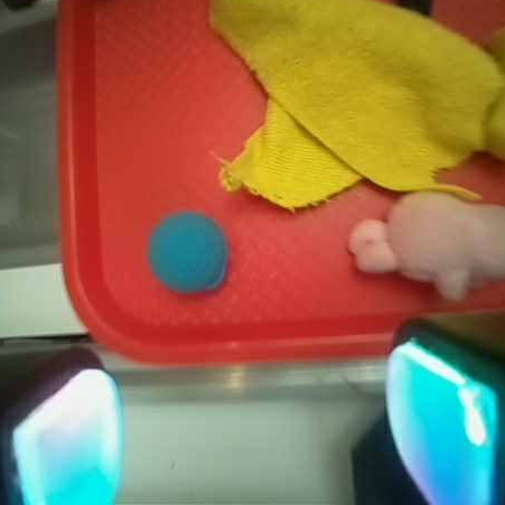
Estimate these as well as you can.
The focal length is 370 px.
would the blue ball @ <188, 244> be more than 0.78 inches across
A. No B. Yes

B. Yes

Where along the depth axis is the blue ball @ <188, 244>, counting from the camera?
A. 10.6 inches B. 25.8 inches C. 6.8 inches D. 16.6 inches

C. 6.8 inches

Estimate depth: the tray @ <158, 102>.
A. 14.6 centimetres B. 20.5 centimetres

B. 20.5 centimetres

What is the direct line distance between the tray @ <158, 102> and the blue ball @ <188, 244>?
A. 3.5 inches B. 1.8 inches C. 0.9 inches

A. 3.5 inches

